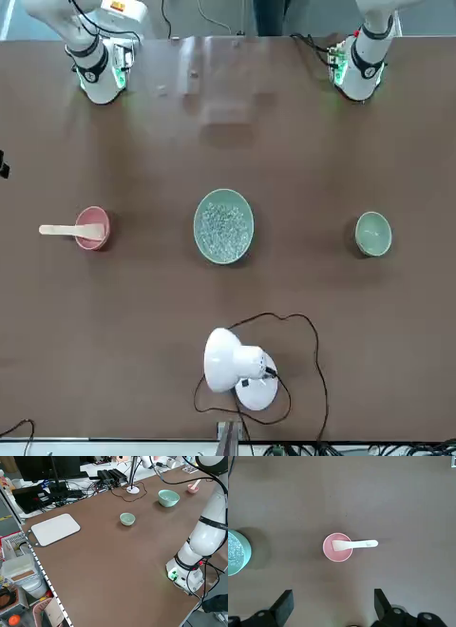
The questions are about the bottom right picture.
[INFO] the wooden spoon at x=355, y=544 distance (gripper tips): 0.39m
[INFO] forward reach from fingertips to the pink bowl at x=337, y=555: 0.43m
